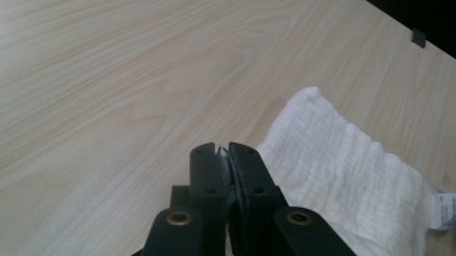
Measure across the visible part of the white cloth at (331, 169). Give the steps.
Physical size ≈ 14.4 cm
Edge pixels: (275, 123), (424, 246)
Apparent size = √((424 − 275)² + (246 − 123)²) = 193 px
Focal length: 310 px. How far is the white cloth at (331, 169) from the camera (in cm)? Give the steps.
Distance = focal length × physical size / apparent size = 310 × 14.4 / 193 = 23.1 cm
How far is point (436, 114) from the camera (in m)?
0.342
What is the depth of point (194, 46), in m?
0.278
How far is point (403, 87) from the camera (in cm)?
35.3
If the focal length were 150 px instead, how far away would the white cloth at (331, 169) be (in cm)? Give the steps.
Distance = focal length × physical size / apparent size = 150 × 14.4 / 193 = 11.2 cm
